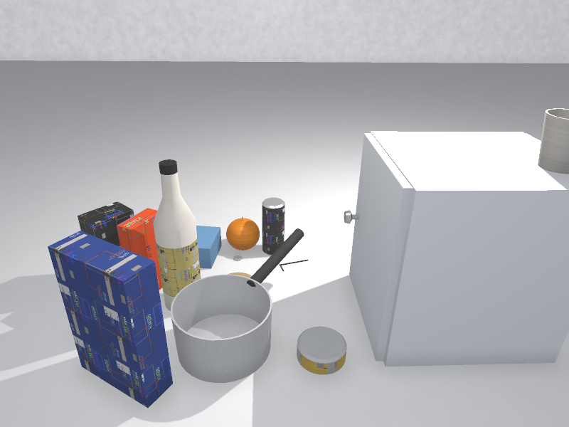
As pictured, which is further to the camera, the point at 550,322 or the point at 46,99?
the point at 46,99

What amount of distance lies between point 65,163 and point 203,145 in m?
0.517

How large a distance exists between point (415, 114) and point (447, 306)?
176.6 centimetres

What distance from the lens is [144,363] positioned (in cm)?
61.0

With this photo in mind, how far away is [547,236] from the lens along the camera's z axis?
2.022 ft

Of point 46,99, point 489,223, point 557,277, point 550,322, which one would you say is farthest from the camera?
point 46,99

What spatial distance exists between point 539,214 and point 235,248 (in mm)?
666

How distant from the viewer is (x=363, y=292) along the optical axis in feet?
2.699

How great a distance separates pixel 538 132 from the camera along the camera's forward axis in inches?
78.73

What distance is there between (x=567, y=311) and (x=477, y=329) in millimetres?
144

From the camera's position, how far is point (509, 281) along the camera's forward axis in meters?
0.651

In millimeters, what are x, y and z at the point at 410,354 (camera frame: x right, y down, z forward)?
(213, 237, 714)

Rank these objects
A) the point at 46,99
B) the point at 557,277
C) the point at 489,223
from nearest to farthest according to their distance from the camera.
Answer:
the point at 489,223 < the point at 557,277 < the point at 46,99

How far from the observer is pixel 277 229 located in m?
0.988

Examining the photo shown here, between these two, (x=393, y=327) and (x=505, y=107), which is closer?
(x=393, y=327)

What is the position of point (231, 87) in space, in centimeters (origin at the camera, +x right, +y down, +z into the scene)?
(-35.1, -83.6, 280.9)

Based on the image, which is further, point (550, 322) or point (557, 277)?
point (550, 322)

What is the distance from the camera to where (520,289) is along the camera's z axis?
0.660 metres

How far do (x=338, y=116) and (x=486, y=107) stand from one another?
912 mm

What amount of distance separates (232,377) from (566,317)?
553 millimetres

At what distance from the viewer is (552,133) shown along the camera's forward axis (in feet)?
2.039

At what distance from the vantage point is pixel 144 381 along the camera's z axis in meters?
0.621

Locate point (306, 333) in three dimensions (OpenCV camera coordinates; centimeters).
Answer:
(3.8, 21.0, 74.3)
